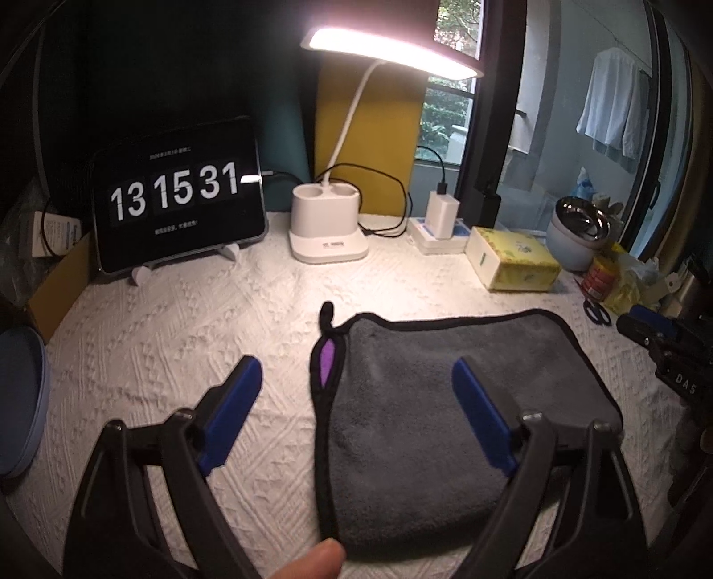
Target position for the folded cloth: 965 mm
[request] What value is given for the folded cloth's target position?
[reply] 965 mm
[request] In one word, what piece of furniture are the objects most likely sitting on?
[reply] Table
[request] Give the depth of the spot at pixel column 527, row 305 relative to the camera.
[reply] 310 mm
[request] Quick one: the towel at column 428, row 400 nearer the lens than the white quilted tablecloth at column 187, row 320? Yes or no?
[reply] yes
[request] In three-dimensional space, how far apart are the white quilted tablecloth at column 187, row 320 and the towel at column 428, row 400?
[reply] 240 mm
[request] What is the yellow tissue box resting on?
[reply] The white tablecloth
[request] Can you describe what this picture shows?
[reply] A gripper with blue pads reaches over a grey cloth with black edging, with a lit lamp, a tablet showing the time and other small items behind it near a window.
